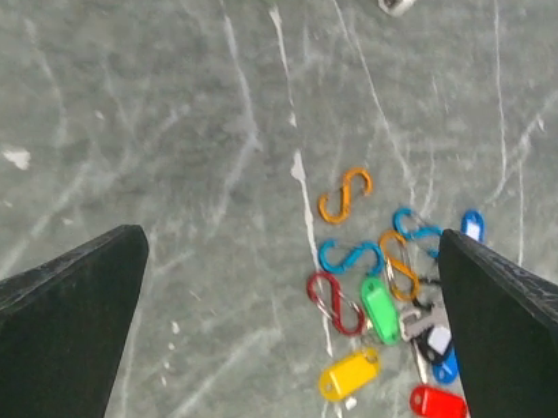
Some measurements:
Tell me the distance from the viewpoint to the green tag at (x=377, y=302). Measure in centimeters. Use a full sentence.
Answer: From where the picture was taken, the green tag at (x=377, y=302) is about 37.9 centimeters away.
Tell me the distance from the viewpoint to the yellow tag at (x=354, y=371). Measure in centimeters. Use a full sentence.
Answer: From where the picture was taken, the yellow tag at (x=354, y=371) is about 36.1 centimeters away.
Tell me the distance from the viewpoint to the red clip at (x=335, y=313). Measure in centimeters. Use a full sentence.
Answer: From where the picture was taken, the red clip at (x=335, y=313) is about 36.6 centimeters away.
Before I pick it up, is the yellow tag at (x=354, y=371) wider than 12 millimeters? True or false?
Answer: true
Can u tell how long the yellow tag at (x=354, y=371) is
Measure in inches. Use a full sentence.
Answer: Physically, the yellow tag at (x=354, y=371) is about 1.8 inches in length.
